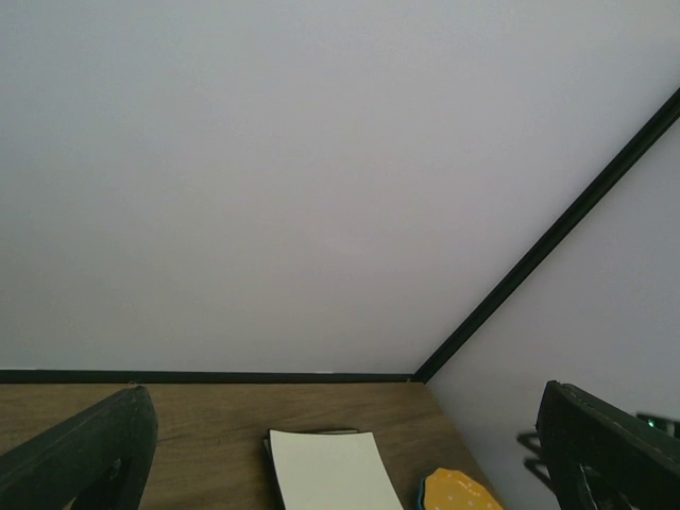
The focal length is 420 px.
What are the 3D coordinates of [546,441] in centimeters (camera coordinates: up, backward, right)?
(-4.1, -9.2, 4.5)

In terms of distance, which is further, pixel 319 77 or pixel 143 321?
pixel 143 321

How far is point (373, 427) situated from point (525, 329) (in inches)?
16.34

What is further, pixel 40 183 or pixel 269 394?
pixel 269 394

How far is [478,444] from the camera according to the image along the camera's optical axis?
0.961 m

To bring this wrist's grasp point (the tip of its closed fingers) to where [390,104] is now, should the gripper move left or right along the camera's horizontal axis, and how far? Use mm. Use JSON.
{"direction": "right", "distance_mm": 58}

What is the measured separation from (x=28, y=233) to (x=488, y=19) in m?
0.581

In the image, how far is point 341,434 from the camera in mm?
704

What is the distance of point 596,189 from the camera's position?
0.882 m

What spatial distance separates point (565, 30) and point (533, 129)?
0.151 metres

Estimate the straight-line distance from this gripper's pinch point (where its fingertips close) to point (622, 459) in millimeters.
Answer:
53

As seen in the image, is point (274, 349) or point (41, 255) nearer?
point (41, 255)

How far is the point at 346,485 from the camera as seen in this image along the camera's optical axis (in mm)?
621

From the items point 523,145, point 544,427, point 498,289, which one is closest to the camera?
point 544,427

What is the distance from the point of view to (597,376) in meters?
0.819

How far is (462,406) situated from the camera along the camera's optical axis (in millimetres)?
1009

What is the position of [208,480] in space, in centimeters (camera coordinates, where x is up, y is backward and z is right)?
(-28.5, -53.0, -17.4)

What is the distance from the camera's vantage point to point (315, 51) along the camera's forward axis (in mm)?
442

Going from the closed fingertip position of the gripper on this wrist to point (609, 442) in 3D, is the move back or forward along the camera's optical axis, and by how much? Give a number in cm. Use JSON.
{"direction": "back", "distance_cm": 2.5}

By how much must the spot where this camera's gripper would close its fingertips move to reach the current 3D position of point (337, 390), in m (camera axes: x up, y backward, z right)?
(-0.226, -0.729, -0.015)

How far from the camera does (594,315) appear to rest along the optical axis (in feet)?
2.767

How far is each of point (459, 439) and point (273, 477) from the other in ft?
1.700

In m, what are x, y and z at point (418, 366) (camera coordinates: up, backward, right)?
(-0.276, -1.070, 0.190)

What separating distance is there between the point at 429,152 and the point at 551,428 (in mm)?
565

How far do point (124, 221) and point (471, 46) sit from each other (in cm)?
47.3

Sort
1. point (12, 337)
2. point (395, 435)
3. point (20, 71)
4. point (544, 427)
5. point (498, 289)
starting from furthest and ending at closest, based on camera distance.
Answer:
1. point (498, 289)
2. point (395, 435)
3. point (12, 337)
4. point (20, 71)
5. point (544, 427)

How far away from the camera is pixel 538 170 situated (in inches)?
30.32
